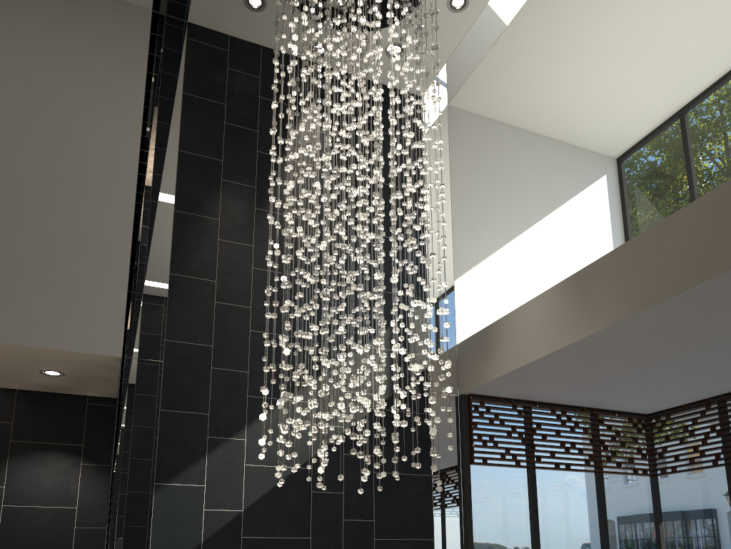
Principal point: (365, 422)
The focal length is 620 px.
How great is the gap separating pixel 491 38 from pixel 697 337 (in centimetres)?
341

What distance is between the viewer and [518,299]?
626cm

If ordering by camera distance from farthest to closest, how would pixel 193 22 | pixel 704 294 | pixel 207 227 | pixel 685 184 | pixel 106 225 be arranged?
pixel 685 184 > pixel 193 22 > pixel 207 227 > pixel 106 225 > pixel 704 294

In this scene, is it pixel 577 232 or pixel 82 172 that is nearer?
pixel 82 172

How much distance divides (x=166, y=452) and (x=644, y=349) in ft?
11.8

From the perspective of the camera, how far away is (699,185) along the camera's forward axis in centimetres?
622

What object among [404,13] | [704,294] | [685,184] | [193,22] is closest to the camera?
[704,294]

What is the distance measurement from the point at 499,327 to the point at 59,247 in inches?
138

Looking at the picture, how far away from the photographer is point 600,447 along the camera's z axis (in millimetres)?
6213

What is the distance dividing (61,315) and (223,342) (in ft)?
3.88

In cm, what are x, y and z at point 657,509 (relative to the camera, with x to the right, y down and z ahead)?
(301, 89, 635)

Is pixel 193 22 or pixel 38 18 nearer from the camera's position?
pixel 38 18

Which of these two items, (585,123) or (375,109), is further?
(585,123)

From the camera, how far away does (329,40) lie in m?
4.03

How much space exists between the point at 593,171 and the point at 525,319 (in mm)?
3317

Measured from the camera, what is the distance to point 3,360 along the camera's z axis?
4.70m

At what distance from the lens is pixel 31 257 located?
4519 mm

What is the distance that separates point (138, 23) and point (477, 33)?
9.70ft

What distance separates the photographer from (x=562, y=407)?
612 cm

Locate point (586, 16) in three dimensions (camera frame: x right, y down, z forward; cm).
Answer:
(193, -355, 539)

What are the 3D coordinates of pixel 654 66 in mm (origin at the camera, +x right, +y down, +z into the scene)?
(2782, -3430, 5931)

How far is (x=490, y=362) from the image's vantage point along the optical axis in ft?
17.4

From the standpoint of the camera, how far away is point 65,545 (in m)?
5.37
